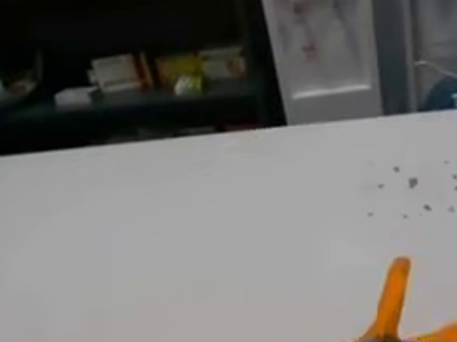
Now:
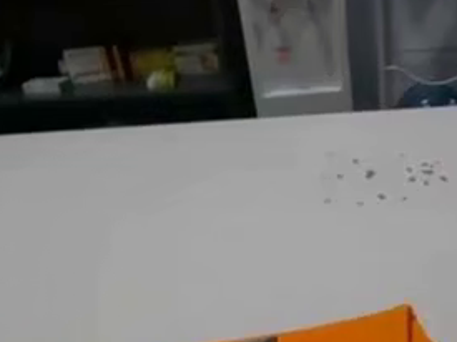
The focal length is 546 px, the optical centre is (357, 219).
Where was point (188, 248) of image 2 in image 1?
[226, 270]
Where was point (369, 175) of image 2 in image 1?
[412, 184]
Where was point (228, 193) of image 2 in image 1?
[264, 208]
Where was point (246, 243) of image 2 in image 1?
[287, 263]
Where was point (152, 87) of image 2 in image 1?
[179, 93]
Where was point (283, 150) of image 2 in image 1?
[319, 159]
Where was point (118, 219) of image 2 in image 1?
[153, 240]
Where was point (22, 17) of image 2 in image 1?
[52, 29]
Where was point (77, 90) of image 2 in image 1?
[107, 99]
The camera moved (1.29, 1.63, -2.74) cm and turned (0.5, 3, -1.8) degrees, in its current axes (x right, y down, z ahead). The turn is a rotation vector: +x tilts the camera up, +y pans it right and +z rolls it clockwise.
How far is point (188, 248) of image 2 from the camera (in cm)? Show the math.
Match in image 1: (226, 270)
Lens distortion: small
Without the rotation = (226, 270) rotated by (-0.5, -3, 1.8) degrees = (194, 271)
Disparity in y = 271 - 248 = 23 px
Pixels from centre = 271 - 219 = 52 px
Depth = (focal length * move down - pixels from centre * move ahead) / disparity = (546 * 1.63 - 52 * (-2.74)) / 23 = (889.98 - (-142.48)) / 23 = 1032.46 / 23 = 44.9 cm
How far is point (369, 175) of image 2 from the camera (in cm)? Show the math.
Match in image 1: (412, 184)
Lens distortion: small
Without the rotation = (412, 184) rotated by (-0.5, -3, 1.8) degrees = (384, 190)
Disparity in x = 384 - 369 = 15 px
Pixels from centre = 384 - 357 = 27 px
Depth = (focal length * move right - pixels from centre * move ahead) / disparity = (546 * 1.29 - 27 * (-2.74)) / 15 = (704.34 - (-73.98)) / 15 = 778.32 / 15 = 51.9 cm
